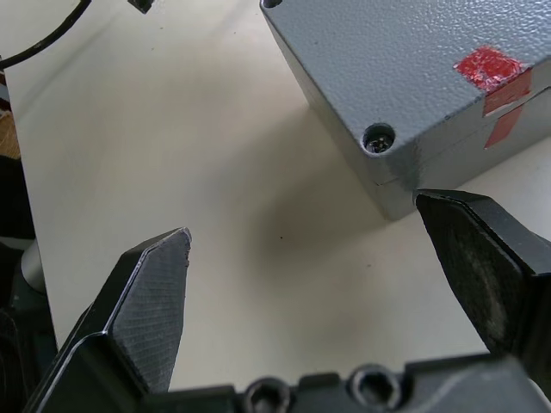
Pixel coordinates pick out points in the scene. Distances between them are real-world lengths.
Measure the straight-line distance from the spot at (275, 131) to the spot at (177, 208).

The straight-line distance between the spot at (275, 131) and the spot at (177, 208) is 5.8 cm.

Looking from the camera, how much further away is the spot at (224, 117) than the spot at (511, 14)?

Taking the spot at (511, 14) as the reference, the spot at (224, 117) is farther away by 8.8 cm.

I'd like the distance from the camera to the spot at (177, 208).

Measured from the camera, the spot at (177, 208) is 15.8 cm away.

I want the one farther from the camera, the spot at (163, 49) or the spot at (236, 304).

Between the spot at (163, 49) and the spot at (236, 304), the object deeper in the scene is the spot at (163, 49).

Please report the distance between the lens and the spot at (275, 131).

The depth of the spot at (275, 131) is 15.4 cm.

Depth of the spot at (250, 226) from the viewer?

The camera is separated from the spot at (250, 226) by 14.2 cm.

